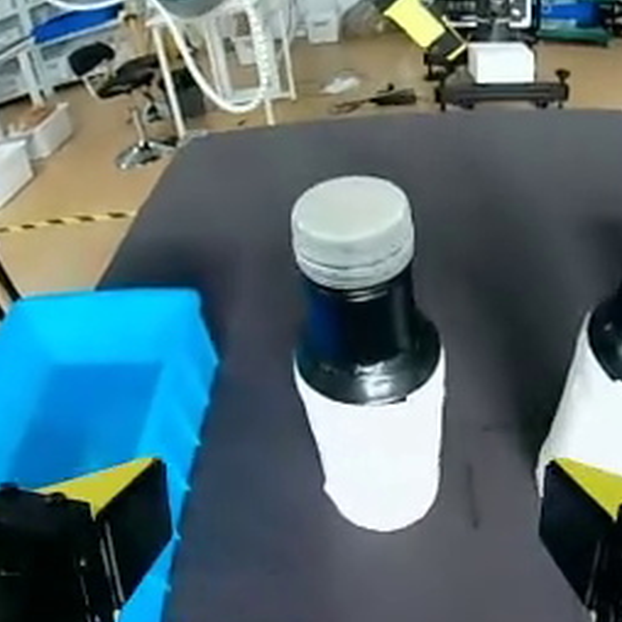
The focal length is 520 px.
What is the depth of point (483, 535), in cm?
26.6
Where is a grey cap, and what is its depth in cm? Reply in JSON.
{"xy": [348, 221], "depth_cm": 15.8}
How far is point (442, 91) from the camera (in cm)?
235.4
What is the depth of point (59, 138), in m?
2.605
